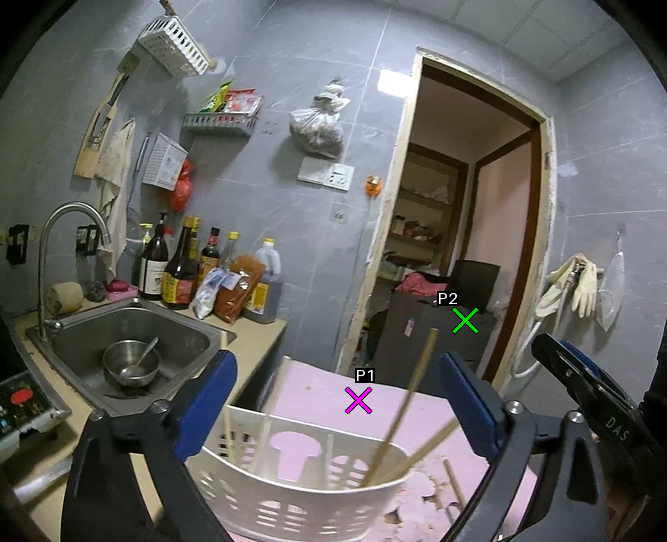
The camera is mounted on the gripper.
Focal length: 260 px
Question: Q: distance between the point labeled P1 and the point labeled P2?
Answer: 103.2cm

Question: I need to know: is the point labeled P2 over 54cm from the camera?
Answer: yep

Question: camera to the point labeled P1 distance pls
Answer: 45.8cm

